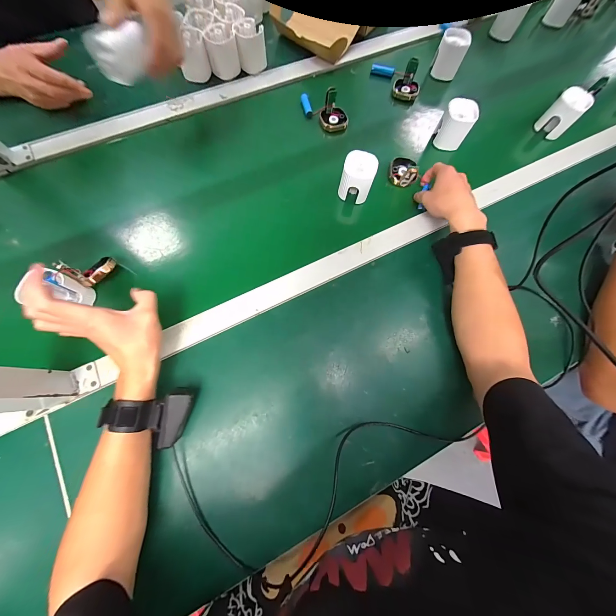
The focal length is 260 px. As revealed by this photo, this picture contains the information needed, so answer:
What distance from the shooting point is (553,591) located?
15.3cm

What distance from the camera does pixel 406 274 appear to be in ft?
1.429

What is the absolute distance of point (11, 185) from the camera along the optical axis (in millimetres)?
500

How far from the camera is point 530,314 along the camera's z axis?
462 millimetres

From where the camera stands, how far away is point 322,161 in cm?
53.1

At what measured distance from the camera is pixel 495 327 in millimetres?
349

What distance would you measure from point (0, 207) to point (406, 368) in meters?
0.804

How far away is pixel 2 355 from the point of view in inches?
18.03

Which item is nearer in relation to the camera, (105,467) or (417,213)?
(105,467)

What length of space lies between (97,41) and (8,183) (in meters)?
0.329

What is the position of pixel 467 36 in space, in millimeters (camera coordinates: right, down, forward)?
(336, -573, 552)

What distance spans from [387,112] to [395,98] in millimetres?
47

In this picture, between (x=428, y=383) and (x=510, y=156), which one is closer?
(x=428, y=383)

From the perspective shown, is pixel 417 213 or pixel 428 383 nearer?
pixel 428 383

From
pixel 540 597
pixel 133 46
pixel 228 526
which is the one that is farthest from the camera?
pixel 133 46

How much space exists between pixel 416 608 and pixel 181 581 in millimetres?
273

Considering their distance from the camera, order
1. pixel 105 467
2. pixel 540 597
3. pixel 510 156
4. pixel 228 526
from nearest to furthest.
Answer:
pixel 540 597
pixel 105 467
pixel 228 526
pixel 510 156

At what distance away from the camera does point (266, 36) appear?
2.048ft

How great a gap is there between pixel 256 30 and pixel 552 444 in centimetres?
81.5

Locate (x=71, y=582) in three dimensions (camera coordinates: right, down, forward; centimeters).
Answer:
(-22.5, 26.2, 24.9)

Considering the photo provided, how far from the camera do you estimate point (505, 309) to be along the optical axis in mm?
351

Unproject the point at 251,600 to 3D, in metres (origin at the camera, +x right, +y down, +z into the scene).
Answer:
(-0.066, 0.344, 0.308)

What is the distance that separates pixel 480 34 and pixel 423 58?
205mm
